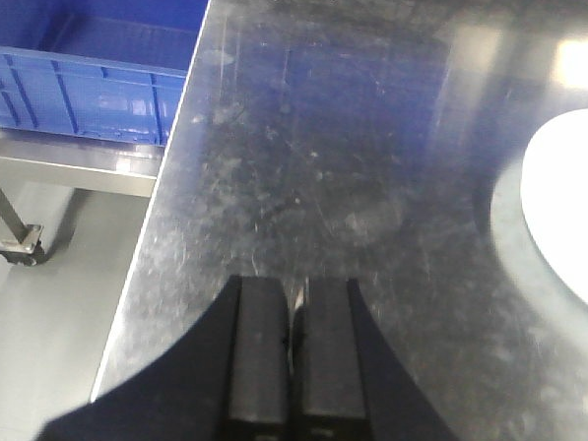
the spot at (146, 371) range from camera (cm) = 8
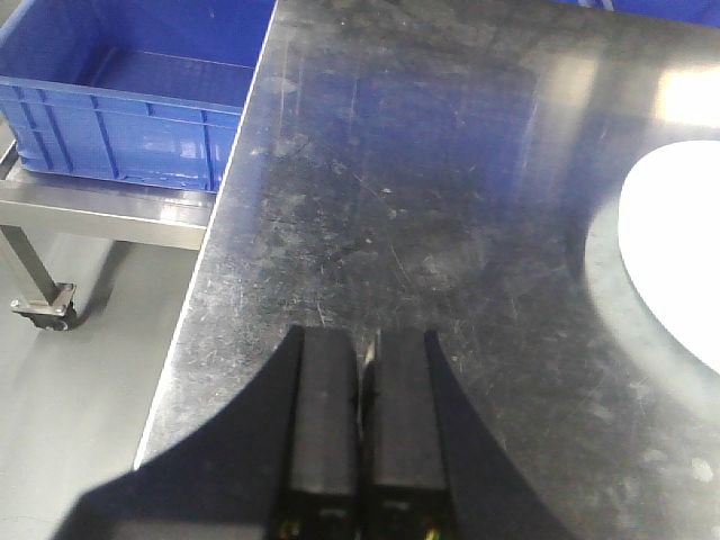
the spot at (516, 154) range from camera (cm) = 37
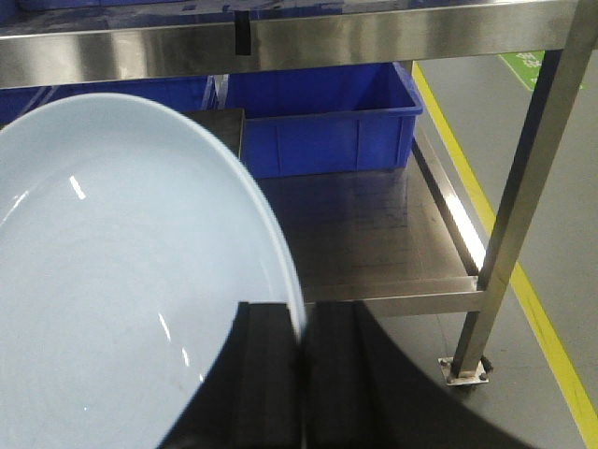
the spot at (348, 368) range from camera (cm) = 9
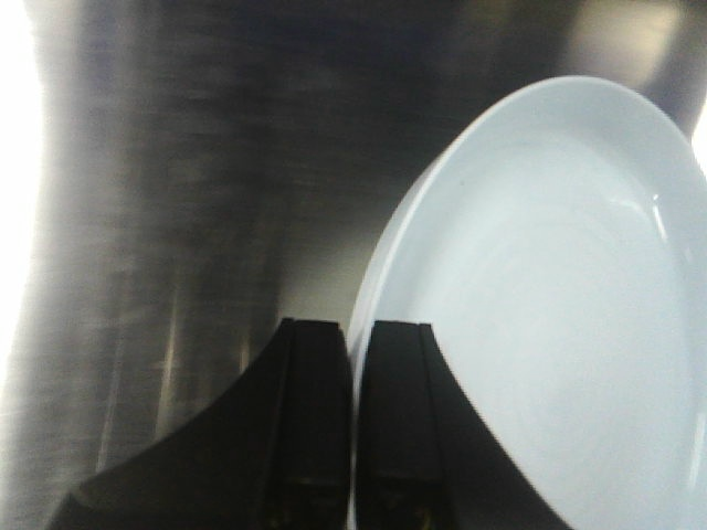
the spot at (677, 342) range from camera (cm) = 19
